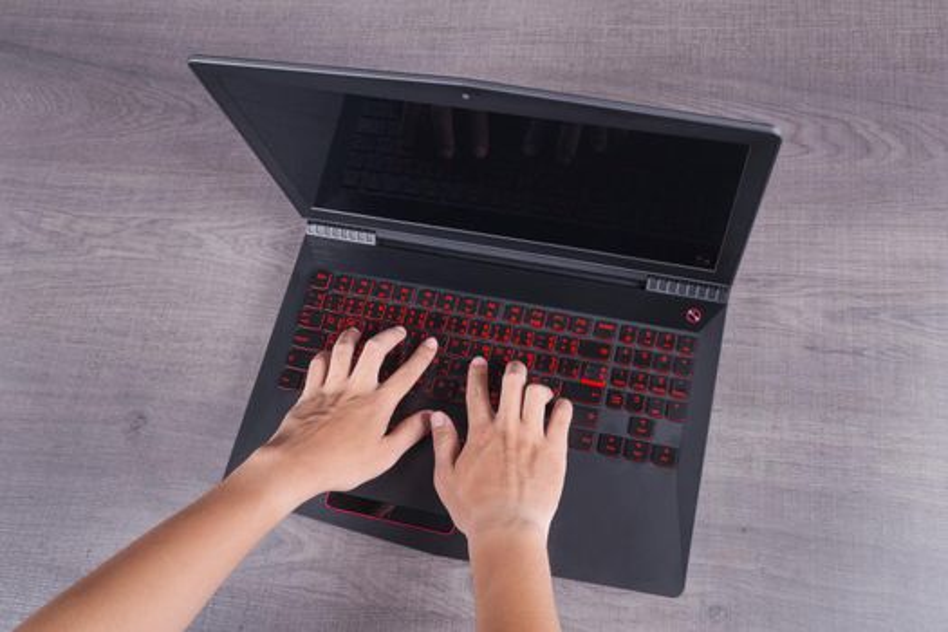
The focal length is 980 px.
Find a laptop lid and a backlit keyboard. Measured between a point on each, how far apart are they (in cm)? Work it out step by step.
Laptop lid: pixel (504, 165), depth ≈ 69.2 cm
Backlit keyboard: pixel (511, 336), depth ≈ 77.0 cm
Offset across the image ≈ 12.3 cm
Depth offset = 77.0 − 69.2 = 7.8 cm
Total distance = √(offset across the image² + depth offset²) = √(12.3² + 7.8²) = 14.6 cm
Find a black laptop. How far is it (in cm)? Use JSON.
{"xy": [510, 278], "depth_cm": 78.3}
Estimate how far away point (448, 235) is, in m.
0.775
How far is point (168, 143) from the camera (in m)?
0.869
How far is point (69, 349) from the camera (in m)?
0.826
